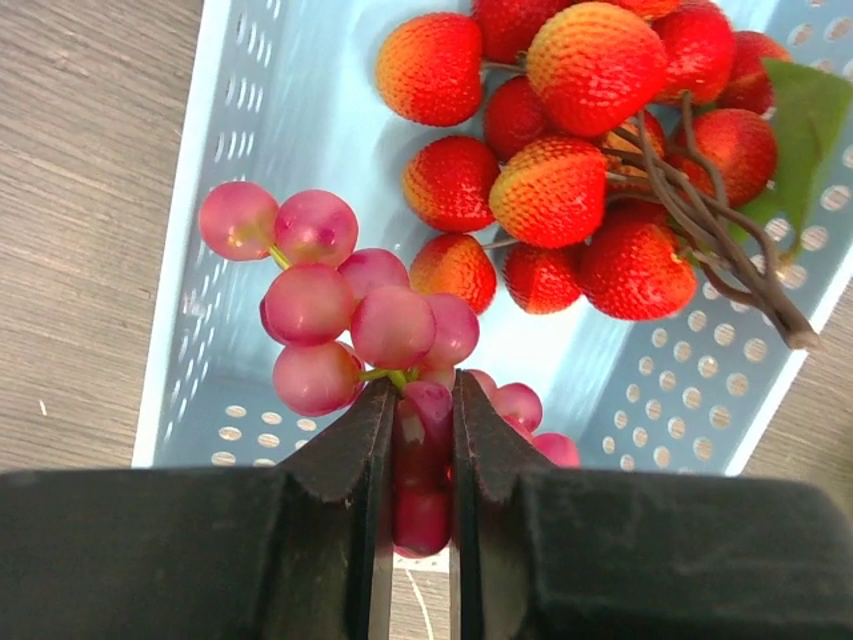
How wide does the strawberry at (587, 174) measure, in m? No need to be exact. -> Roughly 0.04 meters.
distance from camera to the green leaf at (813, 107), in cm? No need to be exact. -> Estimated at 17 centimeters.
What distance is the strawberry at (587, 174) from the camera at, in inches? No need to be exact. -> Approximately 6 inches.
